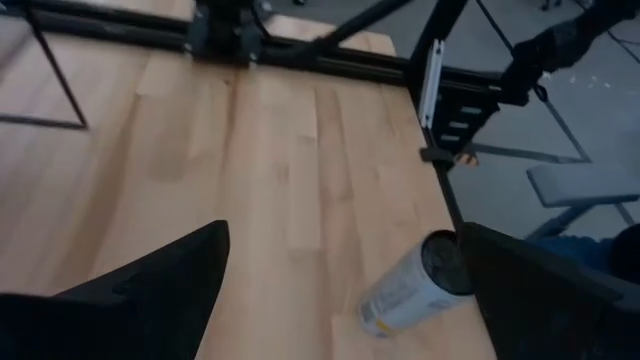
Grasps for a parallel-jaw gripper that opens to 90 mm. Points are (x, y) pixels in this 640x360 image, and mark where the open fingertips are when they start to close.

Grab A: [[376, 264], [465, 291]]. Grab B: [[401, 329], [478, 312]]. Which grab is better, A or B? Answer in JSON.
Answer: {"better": "A", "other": "slips"}

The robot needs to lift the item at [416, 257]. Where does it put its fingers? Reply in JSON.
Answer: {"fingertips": [[417, 235], [438, 322]]}

